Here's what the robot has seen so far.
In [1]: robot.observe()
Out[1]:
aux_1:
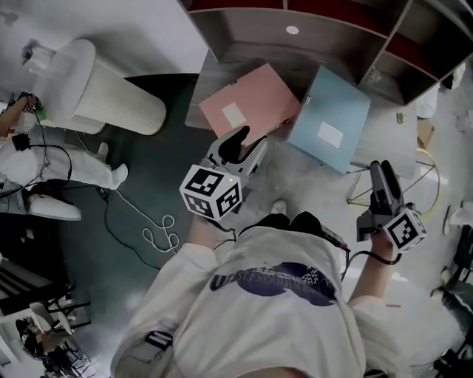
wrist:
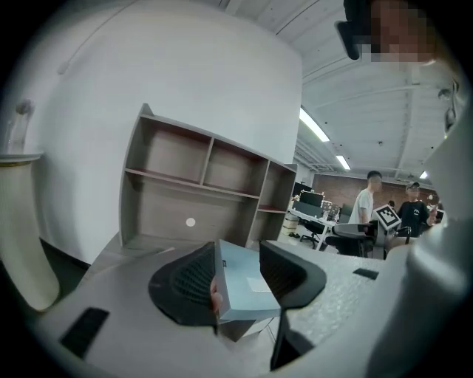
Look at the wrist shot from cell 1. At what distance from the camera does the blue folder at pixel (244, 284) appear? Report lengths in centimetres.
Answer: 27.8
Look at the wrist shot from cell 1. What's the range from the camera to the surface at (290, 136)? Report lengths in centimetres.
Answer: 80.1
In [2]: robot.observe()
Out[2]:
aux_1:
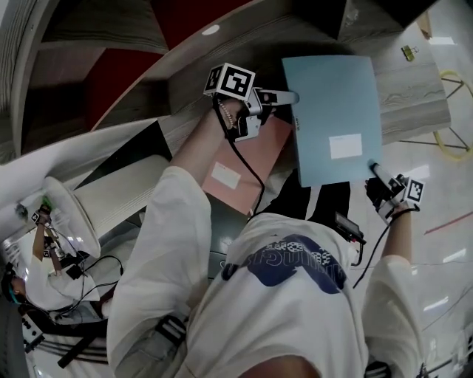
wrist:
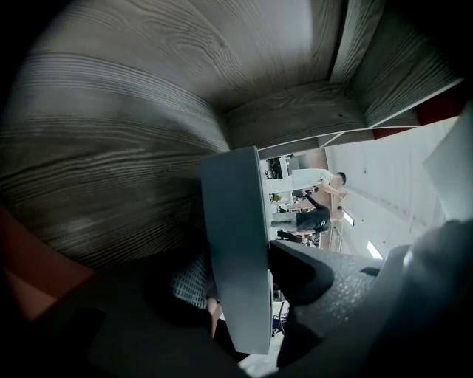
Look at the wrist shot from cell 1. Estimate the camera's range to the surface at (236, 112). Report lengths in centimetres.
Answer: 59.5
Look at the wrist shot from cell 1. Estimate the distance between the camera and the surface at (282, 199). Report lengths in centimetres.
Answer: 75.3
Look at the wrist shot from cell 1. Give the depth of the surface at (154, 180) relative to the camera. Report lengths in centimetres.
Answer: 47.5
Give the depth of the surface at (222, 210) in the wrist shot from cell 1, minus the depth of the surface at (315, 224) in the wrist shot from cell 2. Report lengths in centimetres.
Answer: -116.9
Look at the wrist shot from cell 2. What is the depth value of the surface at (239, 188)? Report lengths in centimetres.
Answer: 8.8
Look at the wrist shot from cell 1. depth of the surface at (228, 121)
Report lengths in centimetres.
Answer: 58.5
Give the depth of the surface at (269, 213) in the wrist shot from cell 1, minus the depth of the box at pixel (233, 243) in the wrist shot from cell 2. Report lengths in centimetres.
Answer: 72.6
